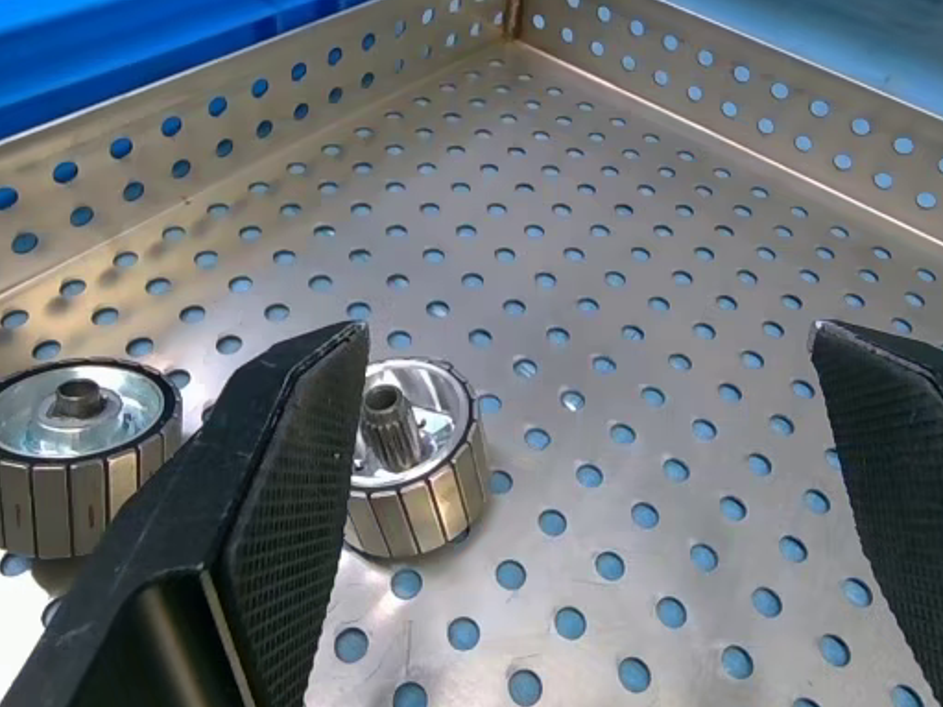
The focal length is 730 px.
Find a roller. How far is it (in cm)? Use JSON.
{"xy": [408, 451], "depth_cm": 13.7}
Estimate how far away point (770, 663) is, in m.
0.141
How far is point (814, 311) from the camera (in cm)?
21.3
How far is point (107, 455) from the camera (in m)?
0.128
